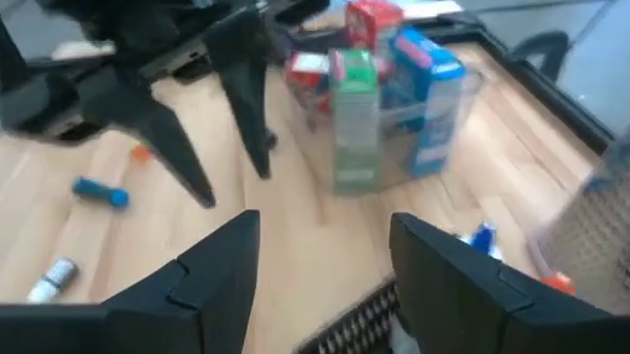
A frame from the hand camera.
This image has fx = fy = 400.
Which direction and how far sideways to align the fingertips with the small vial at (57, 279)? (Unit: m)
left: 0.214
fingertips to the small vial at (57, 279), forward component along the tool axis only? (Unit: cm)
18.6
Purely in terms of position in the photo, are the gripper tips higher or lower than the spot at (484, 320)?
higher
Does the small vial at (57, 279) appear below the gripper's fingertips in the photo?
yes
